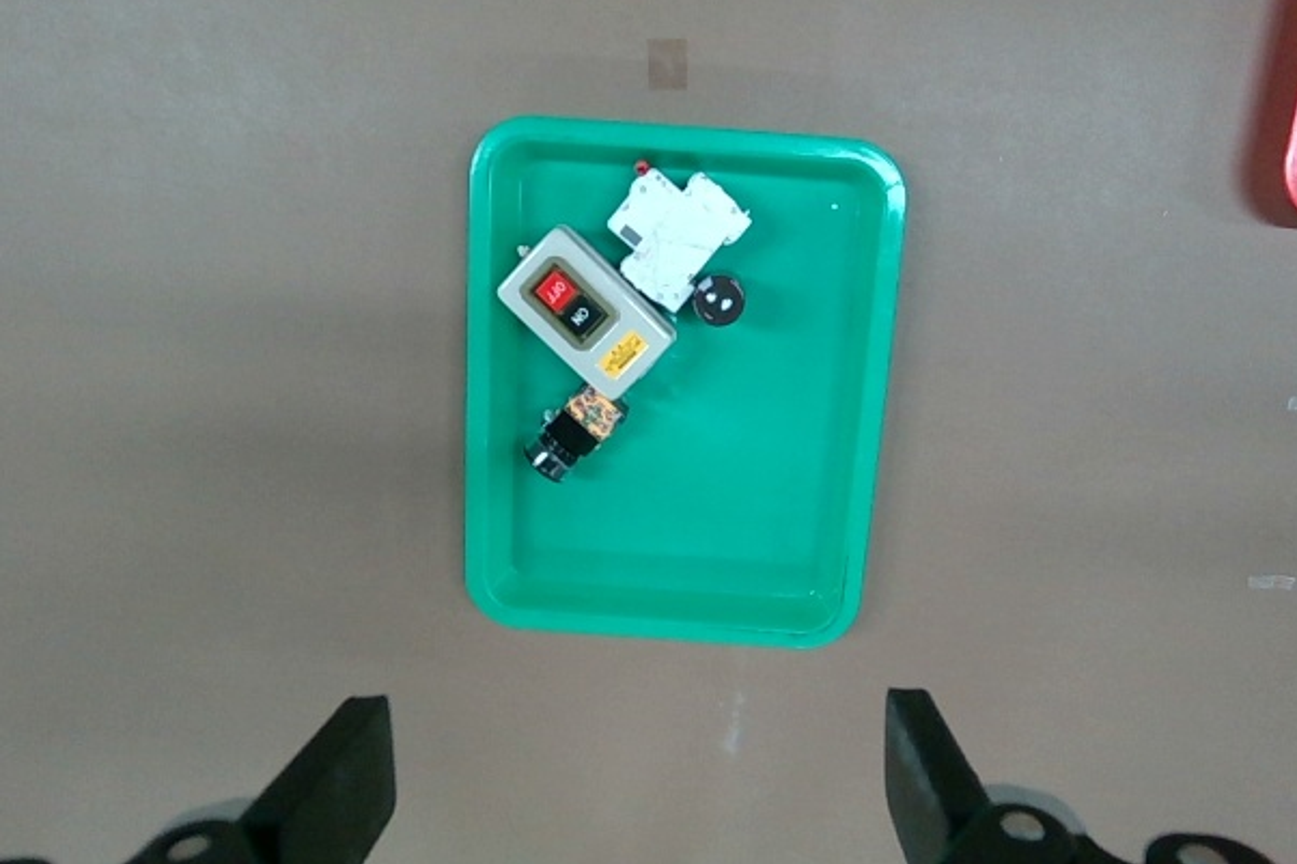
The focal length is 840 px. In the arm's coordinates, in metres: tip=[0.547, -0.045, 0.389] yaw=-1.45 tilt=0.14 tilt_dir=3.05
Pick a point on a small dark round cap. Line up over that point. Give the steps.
Small dark round cap: at (720, 298)
Where the gripper would land: (698, 351)
Error right in the image ≈ 0.015 m
Error up in the image ≈ 0.040 m
Image right, in the arm's axes = (cos(yaw), sin(yaw)) = (cos(-1.45), sin(-1.45)) = (0.121, -0.993)
Image up, in the arm's axes = (-sin(yaw), cos(yaw)) = (0.993, 0.121)
Move = error right × image right + error up × image up = 0.015 × (0.121, -0.993) + 0.040 × (0.993, 0.121) = (0.042, -0.010) m
New position = tip + move = (0.547, -0.045) + (0.042, -0.010) = (0.589, -0.055) m
Length of the move = √(0.042² + (-0.010)²) = 0.043 m
Lined up already (within 0.02 m)? 0.043 ≥ 0.02, so no
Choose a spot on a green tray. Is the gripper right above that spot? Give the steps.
Green tray: at (716, 524)
Where the gripper would land: (698, 351)
Error right in the image ≈ 0.011 m
Error up in the image ≈ -0.120 m
Image right, in the arm's axes = (cos(yaw), sin(yaw)) = (cos(-1.45), sin(-1.45)) = (0.121, -0.993)
Image up, in the arm's axes = (-sin(yaw), cos(yaw)) = (0.993, 0.121)
Move = error right × image right + error up × image up = 0.011 × (0.121, -0.993) + (-0.120) × (0.993, 0.121) = (-0.118, -0.025) m
New position = tip + move = (0.547, -0.045) + (-0.118, -0.025) = (0.429, -0.070) m
Length of the move = √((-0.118)² + (-0.025)²) = 0.121 m
Lined up (within 0.02 m)? 0.121 ≥ 0.02, so no
